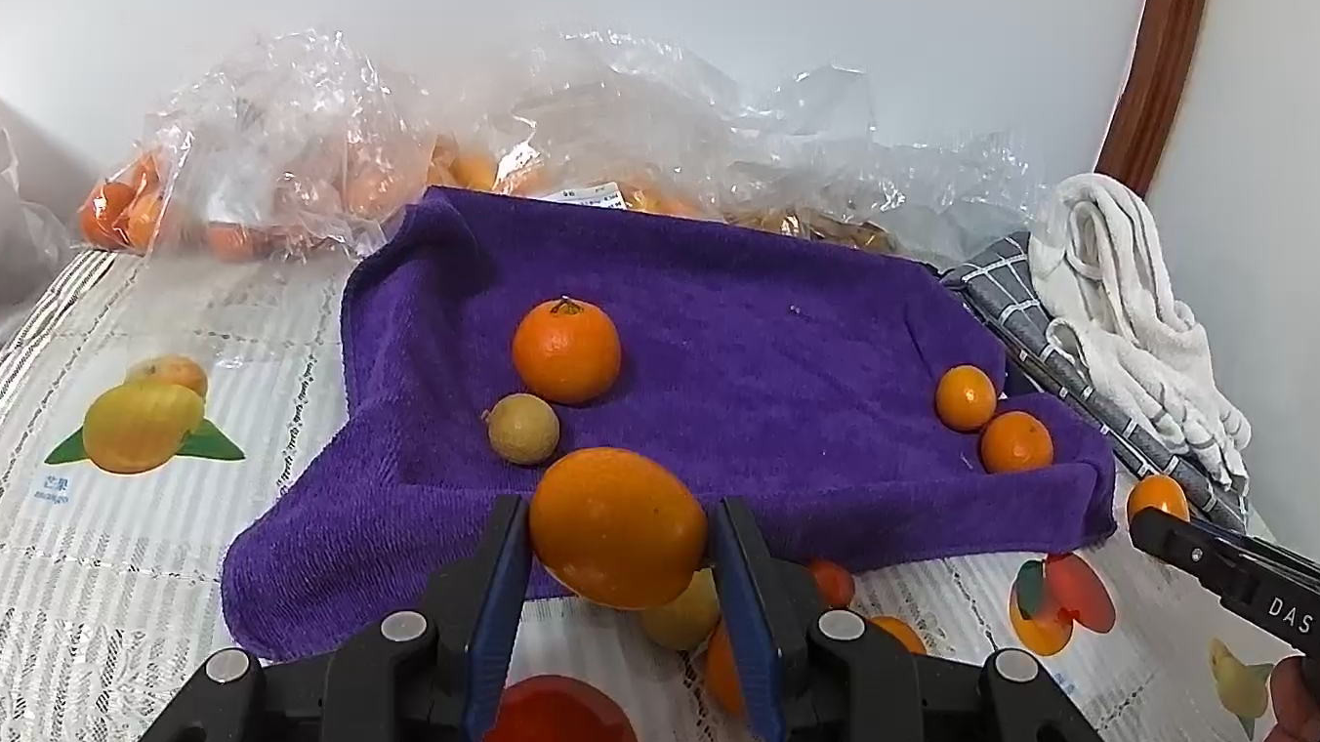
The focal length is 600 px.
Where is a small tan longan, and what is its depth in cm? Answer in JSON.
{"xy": [520, 431], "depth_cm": 19.7}
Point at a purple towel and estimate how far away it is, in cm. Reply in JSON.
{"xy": [728, 345], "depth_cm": 30.1}
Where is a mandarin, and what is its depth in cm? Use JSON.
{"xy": [566, 350], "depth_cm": 22.1}
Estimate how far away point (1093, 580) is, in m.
0.213
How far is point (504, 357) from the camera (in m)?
0.253
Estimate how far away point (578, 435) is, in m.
0.224
